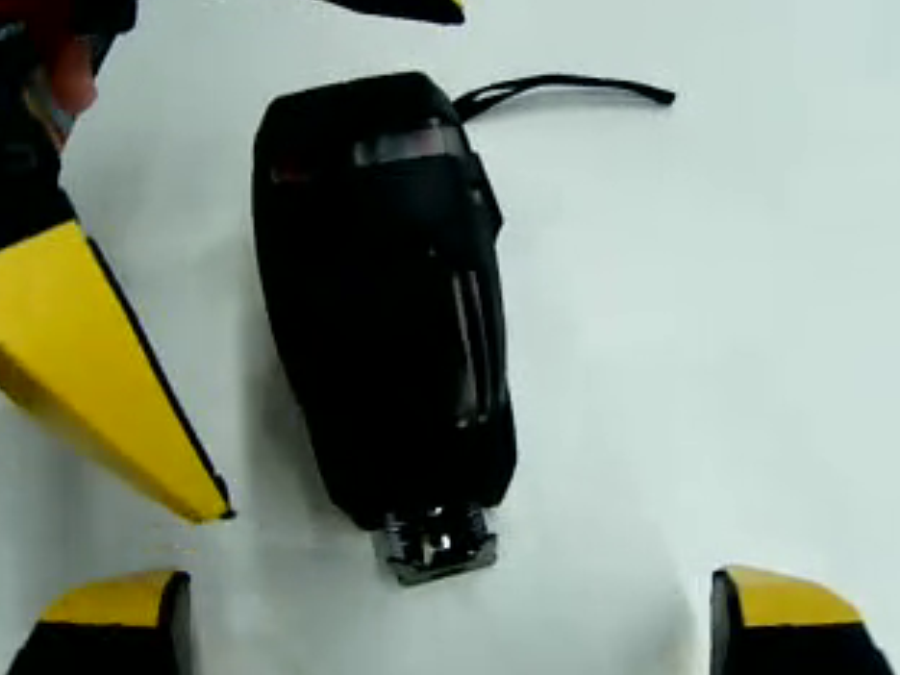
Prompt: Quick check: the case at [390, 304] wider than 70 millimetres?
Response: Nope.

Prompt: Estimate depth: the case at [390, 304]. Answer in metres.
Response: The case at [390, 304] sits about 0.108 metres away.

